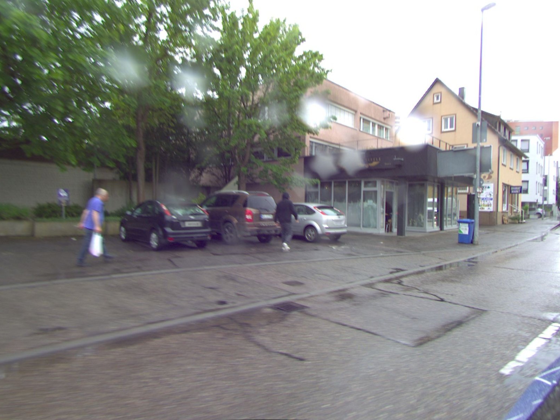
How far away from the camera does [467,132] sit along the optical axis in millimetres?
30488

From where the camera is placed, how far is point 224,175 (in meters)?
24.0

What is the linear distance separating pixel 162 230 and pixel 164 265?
203 cm

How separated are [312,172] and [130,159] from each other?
10524mm

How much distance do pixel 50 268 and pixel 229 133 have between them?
505 inches

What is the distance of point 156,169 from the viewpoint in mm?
19516

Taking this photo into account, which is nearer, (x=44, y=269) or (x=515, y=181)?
(x=44, y=269)

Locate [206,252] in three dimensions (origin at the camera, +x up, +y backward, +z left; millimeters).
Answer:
(-1168, -9789, 2077)

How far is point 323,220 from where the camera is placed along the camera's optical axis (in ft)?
43.4

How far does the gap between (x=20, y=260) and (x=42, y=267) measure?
1111mm

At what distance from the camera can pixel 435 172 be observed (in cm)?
1723

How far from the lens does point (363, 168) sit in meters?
18.7

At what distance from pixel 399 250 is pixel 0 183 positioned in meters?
17.7

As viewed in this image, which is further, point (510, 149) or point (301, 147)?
point (510, 149)

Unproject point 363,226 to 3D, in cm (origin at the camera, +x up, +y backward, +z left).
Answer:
(-88, -1928, -459)

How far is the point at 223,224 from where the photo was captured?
39.8 feet

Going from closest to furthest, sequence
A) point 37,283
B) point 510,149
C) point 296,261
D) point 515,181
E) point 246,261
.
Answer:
point 246,261
point 296,261
point 37,283
point 510,149
point 515,181

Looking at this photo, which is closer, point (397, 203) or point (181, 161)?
point (397, 203)

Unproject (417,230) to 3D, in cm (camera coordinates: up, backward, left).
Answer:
(-116, -2104, -821)

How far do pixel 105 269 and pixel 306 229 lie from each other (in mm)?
7941

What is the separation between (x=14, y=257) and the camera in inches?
325

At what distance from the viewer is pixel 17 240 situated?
10816 millimetres

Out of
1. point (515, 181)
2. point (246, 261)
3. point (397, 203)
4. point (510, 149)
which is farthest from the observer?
point (515, 181)
